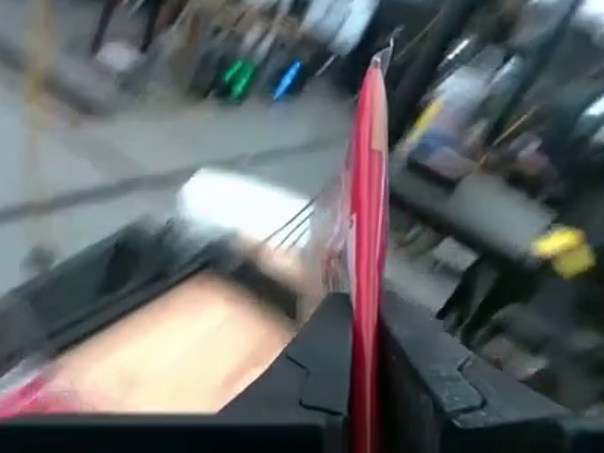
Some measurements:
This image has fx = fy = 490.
1. Could you tell me how far apart pixel (109, 200) and pixel (271, 218) really are?
A) 1.25 m
B) 0.60 m
A)
2. How far is pixel (243, 153) from me, looking through this camera?
A) 0.88 m
B) 3.79 m
C) 1.83 m
D) 7.85 m
B)
3. Which is at less depth: pixel (271, 218) or pixel (109, 200)?
A) pixel (271, 218)
B) pixel (109, 200)
A)
4. Give the depth of pixel (181, 142) relative to the camera.
A) 3.40 m
B) 2.00 m
A)
5. Give an estimate of the distance between pixel (103, 373) and pixel (181, 142).
A) 10.07 m
B) 3.15 m
C) 6.84 m
D) 4.64 m
B)
